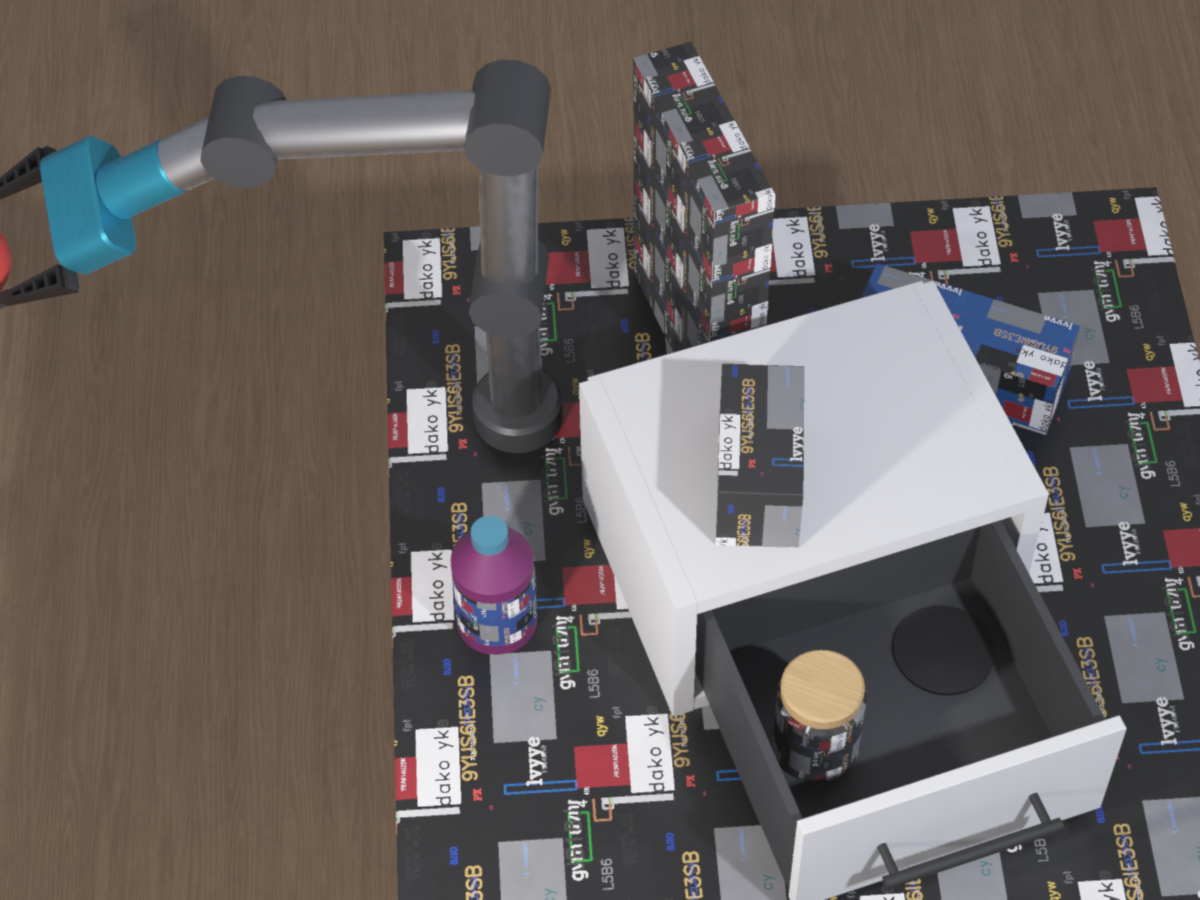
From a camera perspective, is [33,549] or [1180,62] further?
[1180,62]

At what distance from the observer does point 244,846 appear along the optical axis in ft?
9.830

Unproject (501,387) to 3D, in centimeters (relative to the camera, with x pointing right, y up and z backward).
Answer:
(-8.6, 5.5, -223.4)

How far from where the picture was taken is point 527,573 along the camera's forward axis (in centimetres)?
209.8

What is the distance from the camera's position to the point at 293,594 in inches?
125.66

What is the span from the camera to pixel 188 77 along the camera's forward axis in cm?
369.0

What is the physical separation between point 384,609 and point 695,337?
3.398 feet

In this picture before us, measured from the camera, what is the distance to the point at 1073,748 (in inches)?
76.58

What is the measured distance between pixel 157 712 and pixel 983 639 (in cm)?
129.7

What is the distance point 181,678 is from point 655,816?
1184 mm

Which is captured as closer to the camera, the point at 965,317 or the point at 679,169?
the point at 679,169

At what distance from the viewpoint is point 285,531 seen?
3245 millimetres

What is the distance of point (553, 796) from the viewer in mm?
2093

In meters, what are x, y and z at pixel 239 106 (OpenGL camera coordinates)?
(-0.288, 0.275, -2.035)

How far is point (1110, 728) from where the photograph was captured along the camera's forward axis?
6.392 ft

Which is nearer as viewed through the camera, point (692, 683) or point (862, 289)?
point (692, 683)

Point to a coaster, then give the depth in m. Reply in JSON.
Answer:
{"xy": [944, 650], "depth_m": 2.138}

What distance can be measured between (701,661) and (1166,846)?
0.404 m

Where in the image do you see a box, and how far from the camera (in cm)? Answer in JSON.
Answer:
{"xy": [696, 205], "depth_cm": 211.1}
